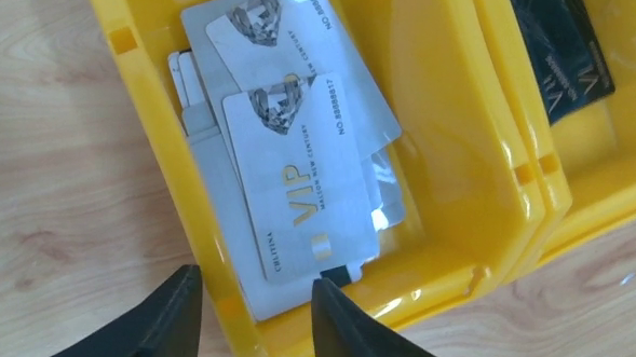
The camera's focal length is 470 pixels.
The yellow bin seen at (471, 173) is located 9.7 cm from the end effector's fingertips.
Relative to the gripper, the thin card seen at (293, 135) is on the right.
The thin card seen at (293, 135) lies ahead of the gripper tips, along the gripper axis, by 8.0 cm.
